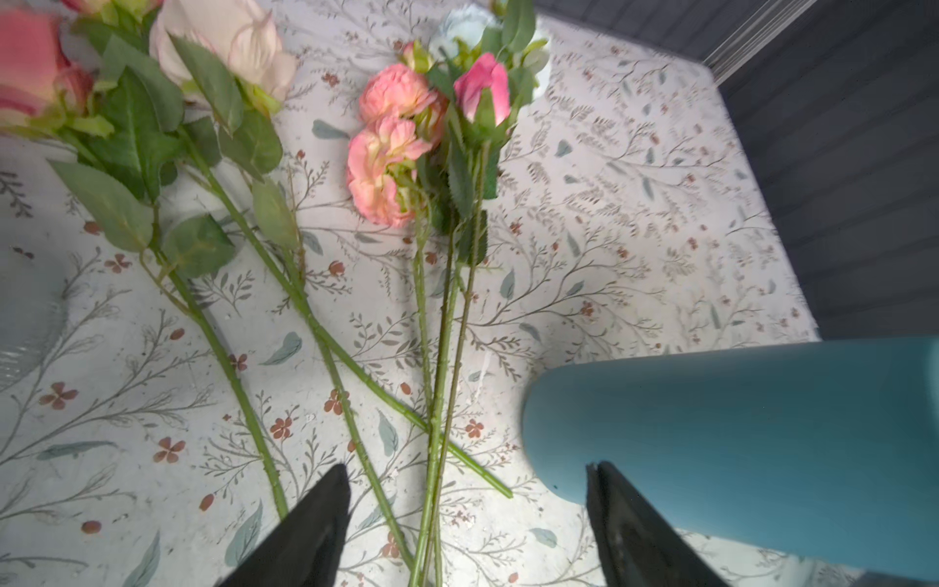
Operator: To get the flower stem near (298,296) over to the blue vase near (777,447), would it have to move closer to the camera or farther from the camera?
Robot: Closer
Operator: In this photo, with respect to the blue vase near (777,447), does the flower stem near (298,296) appear left or right?
Robot: Left
Operator: Answer down or up: on screen, which way is the flower stem near (298,296) from the blue vase near (777,447)?
Robot: Up
